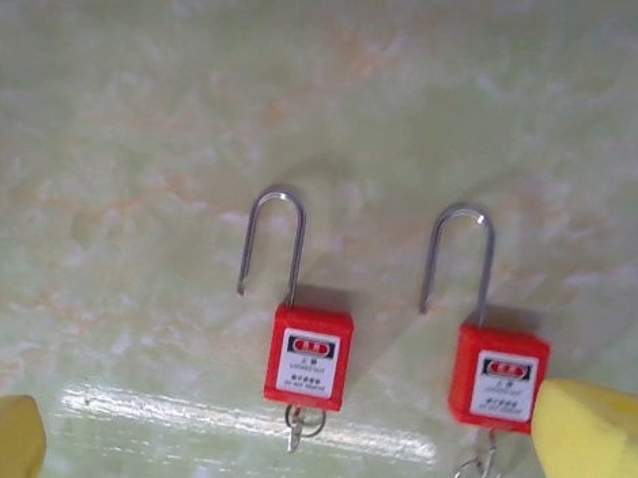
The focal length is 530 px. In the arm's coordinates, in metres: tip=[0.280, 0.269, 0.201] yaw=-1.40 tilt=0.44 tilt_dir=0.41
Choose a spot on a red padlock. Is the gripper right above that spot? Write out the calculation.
Red padlock: at (309, 349)
Going straight down, the gripper lands at: (321, 273)
Error right in the image ≈ -0.006 m
Error up in the image ≈ -0.034 m
Image right, in the arm's axes = (cos(yaw), sin(yaw)) = (cos(-1.40), sin(-1.40)) = (0.170, -0.985)
Image up, in the arm's axes = (-sin(yaw), cos(yaw)) = (0.985, 0.170)
Move = error right × image right + error up × image up = -0.006 × (0.170, -0.985) + (-0.034) × (0.985, 0.170) = (-0.035, 0.000) m
Goal = tip + move = (0.280, 0.269) + (-0.035, 0.000) = (0.245, 0.269) m
Length of the move = √((-0.035)² + 0.000²) = 0.035 m
Lined up (within 0.02 m)? 0.035 ≥ 0.02, so no
